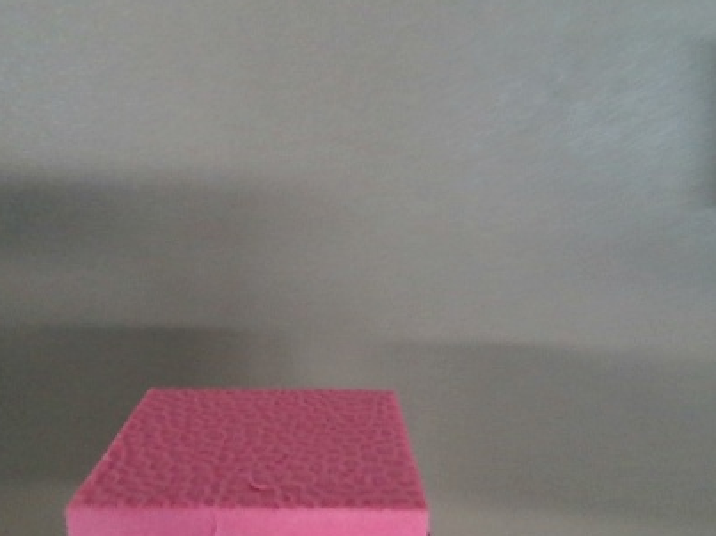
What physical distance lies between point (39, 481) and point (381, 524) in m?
0.229

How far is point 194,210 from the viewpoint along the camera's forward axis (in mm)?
263

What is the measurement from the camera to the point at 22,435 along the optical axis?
0.909 ft

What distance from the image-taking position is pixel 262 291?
267 millimetres

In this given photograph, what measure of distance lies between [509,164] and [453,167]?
2.0cm

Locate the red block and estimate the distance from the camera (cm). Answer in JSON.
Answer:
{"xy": [251, 533], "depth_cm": 10.3}

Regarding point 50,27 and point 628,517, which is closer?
point 50,27

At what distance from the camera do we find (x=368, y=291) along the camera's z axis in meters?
0.267

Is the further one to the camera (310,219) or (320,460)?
(310,219)

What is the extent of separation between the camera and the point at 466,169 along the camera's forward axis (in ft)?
0.854

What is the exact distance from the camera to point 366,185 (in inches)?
10.29

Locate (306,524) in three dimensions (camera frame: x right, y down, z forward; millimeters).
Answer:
(-8, 39, 103)

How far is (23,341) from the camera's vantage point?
0.271m

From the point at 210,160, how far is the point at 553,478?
185 mm

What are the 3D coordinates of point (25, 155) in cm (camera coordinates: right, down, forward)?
(-12.9, -4.4, 26.0)

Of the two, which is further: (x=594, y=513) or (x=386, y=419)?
(x=594, y=513)

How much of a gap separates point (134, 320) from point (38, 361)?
0.148 ft

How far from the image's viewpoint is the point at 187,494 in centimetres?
10.6
